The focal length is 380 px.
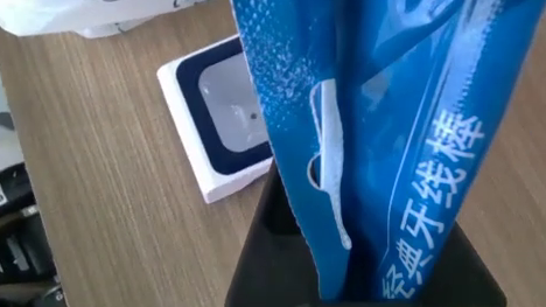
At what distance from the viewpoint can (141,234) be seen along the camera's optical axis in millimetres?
284

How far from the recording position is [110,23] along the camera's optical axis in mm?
287

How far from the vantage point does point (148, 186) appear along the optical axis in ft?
0.955

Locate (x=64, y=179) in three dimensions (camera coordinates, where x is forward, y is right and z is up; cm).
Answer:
(28.9, -15.0, -1.8)

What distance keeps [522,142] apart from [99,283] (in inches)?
13.82

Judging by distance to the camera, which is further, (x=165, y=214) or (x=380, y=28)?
(x=165, y=214)

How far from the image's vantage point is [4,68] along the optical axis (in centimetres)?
30.2

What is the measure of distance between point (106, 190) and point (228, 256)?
0.101 metres

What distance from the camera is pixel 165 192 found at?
0.291 m

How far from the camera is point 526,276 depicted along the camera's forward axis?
291mm

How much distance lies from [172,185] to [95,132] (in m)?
0.071

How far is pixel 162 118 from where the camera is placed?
0.994 feet

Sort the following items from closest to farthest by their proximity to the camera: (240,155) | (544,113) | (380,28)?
(380,28), (240,155), (544,113)

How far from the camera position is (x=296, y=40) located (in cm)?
5.5

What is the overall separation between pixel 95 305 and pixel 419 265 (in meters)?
0.270

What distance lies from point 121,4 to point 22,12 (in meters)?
0.061

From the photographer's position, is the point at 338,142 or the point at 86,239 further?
the point at 86,239

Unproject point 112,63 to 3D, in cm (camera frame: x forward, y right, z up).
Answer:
(30.9, -12.6, 7.2)

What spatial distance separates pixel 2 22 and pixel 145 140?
12.0cm

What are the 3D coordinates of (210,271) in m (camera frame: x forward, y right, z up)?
(0.282, -0.044, -0.085)

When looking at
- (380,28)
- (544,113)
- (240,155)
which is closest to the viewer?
(380,28)

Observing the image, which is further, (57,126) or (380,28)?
(57,126)

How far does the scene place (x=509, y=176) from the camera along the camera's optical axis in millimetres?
306
